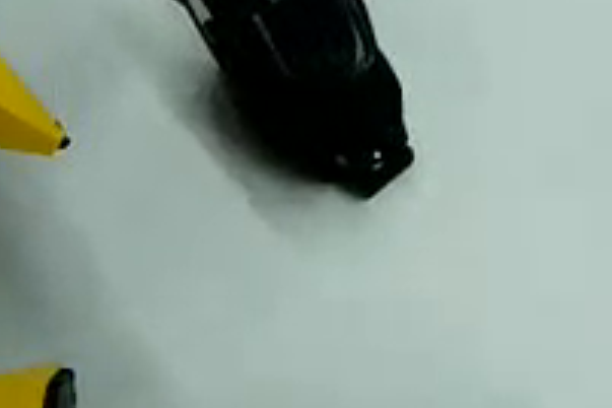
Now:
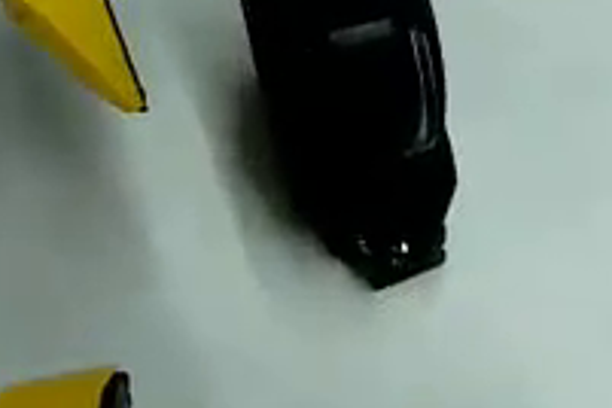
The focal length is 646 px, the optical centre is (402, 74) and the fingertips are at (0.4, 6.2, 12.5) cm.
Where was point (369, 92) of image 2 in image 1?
[308, 34]
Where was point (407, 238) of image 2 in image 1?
[377, 147]
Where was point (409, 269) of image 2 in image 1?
[388, 172]
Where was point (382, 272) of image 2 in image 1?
[366, 181]
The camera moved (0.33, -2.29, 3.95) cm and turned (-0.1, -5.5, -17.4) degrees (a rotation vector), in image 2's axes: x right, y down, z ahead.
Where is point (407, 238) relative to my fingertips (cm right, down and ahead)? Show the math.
Same point in image 1: (377, 147)
Lens distortion: small
With the camera's turn undone = (377, 147) rotated by (0.1, 5.5, 17.4) degrees = (418, 144)
Disparity in y = 144 − 238 = -94 px
Pixels from centre = 144 − 74 = 70 px
Depth = (focal length × move down − pixels from centre × move ahead) / disparity = (646 × (-2.29) − 70 × 3.95) / (-94) = (-1479.34 − 276.5) / (-94) = -1755.84 / (-94) = 18.7 cm
Right of the camera ≈ 0.1 cm
Down from the camera ≈ 4.9 cm
Offset = (right, down, depth) − fingertips = (0.1, 4.9, 18.7) − (0.4, 6.2, 12.5) = (-0.3, -1.3, 6.2) cm
Would closing now pinch that exact spot? no
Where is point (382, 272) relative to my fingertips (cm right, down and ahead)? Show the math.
Same point in image 1: (366, 181)
Lens distortion: small
With the camera's turn undone = (366, 181) rotated by (0.1, 5.5, 17.4) degrees = (397, 173)
Disparity in y = 173 − 272 = -99 px
Pixels from centre = 173 − 74 = 99 px
Depth = (focal length × move down − pixels from centre × move ahead) / disparity = (646 × (-2.29) − 99 × 3.95) / (-99) = (-1479.34 − 391.05) / (-99) = -1870.39 / (-99) = 18.9 cm
Right of the camera ≈ -0.6 cm
Down from the camera ≈ 6.0 cm
Offset = (right, down, depth) − fingertips = (-0.6, 6.0, 18.9) − (0.4, 6.2, 12.5) = (-1.0, -0.2, 6.4) cm
Would closing now pinch that exact spot? no
